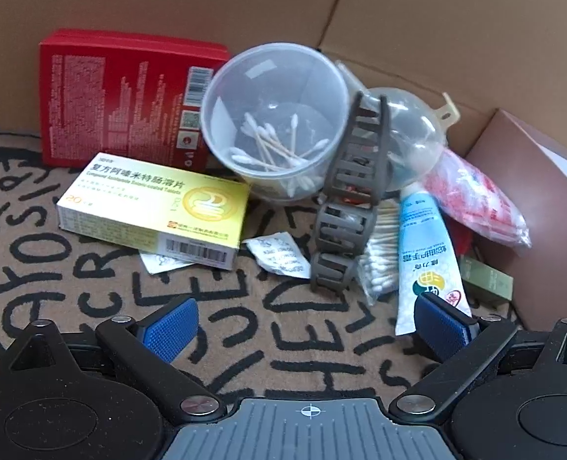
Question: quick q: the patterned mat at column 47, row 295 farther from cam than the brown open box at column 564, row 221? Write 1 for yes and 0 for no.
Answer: 0

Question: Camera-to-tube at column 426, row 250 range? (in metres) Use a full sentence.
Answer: The camera depth at the tube at column 426, row 250 is 0.230 m.

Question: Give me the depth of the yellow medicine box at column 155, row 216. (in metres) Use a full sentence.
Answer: The depth of the yellow medicine box at column 155, row 216 is 0.214 m.

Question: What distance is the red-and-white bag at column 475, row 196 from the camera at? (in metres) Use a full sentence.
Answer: The red-and-white bag at column 475, row 196 sits 0.247 m from the camera.

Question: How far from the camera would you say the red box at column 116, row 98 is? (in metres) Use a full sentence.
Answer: The z-distance from the camera to the red box at column 116, row 98 is 0.225 m.

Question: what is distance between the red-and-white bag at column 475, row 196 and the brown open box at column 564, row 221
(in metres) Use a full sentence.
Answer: Going straight from the red-and-white bag at column 475, row 196 to the brown open box at column 564, row 221 covers 0.095 m.

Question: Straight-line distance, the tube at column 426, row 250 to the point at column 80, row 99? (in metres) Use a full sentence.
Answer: The real-world distance between the tube at column 426, row 250 and the point at column 80, row 99 is approximately 0.259 m.

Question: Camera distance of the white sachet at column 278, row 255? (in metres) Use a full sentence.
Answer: The z-distance from the camera to the white sachet at column 278, row 255 is 0.240 m.

